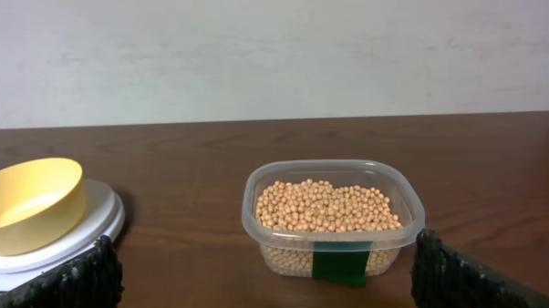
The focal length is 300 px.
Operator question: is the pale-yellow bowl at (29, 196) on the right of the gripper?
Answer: Nope.
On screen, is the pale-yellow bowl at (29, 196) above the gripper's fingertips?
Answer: Yep.
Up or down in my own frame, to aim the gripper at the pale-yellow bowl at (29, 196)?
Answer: Down.
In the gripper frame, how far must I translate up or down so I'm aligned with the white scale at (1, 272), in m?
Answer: Down 0.135 meters.
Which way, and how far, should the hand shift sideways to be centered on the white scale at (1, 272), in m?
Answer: Left 0.242 meters.
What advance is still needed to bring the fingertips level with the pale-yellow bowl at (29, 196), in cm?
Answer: Approximately 21.5 centimeters.
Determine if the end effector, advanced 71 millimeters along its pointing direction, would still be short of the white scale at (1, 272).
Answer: Yep.
